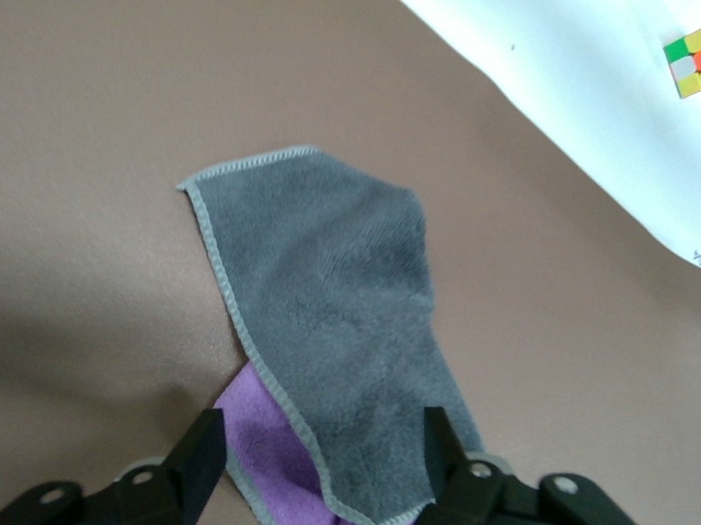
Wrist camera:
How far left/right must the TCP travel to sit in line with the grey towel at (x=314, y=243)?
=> 0.8 centimetres left
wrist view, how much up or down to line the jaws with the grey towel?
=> 6.4 centimetres up
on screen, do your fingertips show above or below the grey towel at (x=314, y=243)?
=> below
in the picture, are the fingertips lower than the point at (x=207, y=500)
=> no
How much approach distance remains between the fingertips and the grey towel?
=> 5.6 centimetres
